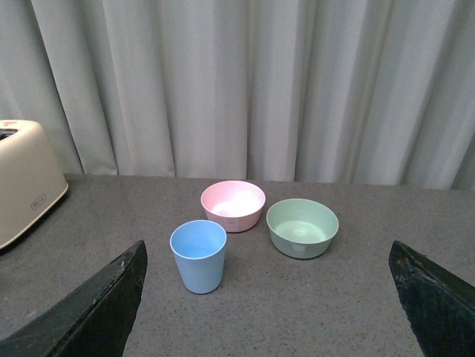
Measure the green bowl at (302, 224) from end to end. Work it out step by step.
Actual size ≈ 11.5 cm
Opposite edges: (269, 228), (338, 228)
Size in the image = 338 - 269 = 69 px
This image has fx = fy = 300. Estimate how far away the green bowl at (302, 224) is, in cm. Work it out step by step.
Distance = focal length × actual size / size in the image = 300 × 11.5 / 69 = 50.0 cm
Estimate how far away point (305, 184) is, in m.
0.689
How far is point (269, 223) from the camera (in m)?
0.510
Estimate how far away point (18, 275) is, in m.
0.456
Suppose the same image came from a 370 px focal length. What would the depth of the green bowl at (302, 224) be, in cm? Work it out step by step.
Distance = focal length × actual size / size in the image = 370 × 11.5 / 69 = 61.7 cm
